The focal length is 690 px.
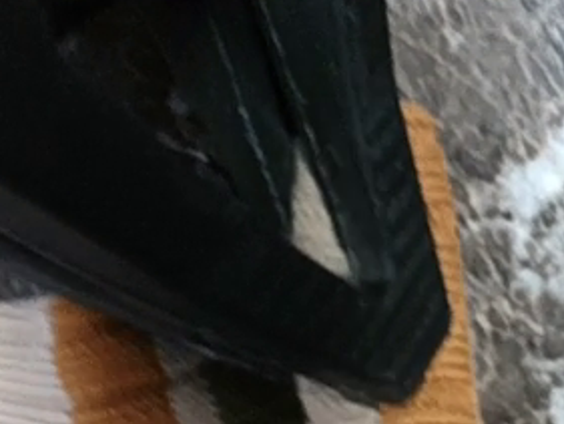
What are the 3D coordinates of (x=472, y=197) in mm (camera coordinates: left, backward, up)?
(-28, -100, 2)

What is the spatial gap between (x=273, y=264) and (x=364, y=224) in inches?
0.63

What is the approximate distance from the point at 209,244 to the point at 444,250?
0.130ft

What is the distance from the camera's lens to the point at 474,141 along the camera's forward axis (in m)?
0.100

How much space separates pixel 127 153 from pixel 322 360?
33 mm

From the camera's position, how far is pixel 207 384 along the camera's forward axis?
99 millimetres

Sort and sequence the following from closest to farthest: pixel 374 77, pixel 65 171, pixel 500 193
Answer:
pixel 65 171, pixel 374 77, pixel 500 193

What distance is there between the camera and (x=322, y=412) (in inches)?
3.32

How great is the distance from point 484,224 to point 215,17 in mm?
49

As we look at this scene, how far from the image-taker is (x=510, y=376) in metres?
0.097

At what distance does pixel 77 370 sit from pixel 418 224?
0.057 meters

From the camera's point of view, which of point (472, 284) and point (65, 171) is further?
point (472, 284)

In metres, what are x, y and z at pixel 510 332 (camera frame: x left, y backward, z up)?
(-0.034, -0.097, -0.018)

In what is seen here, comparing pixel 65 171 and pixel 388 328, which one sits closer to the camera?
pixel 65 171

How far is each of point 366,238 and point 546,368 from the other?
1.51 inches

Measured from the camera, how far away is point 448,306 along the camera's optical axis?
86 millimetres

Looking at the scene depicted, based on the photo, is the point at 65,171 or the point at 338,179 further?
the point at 338,179

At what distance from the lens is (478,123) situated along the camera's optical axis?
0.099 meters

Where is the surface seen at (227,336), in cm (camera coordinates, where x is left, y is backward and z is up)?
(0.6, -6.9, -1.3)

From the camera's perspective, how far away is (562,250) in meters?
0.095

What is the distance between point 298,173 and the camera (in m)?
0.081

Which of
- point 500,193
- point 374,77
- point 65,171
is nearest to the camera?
point 65,171

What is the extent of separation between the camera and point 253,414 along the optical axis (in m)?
0.098
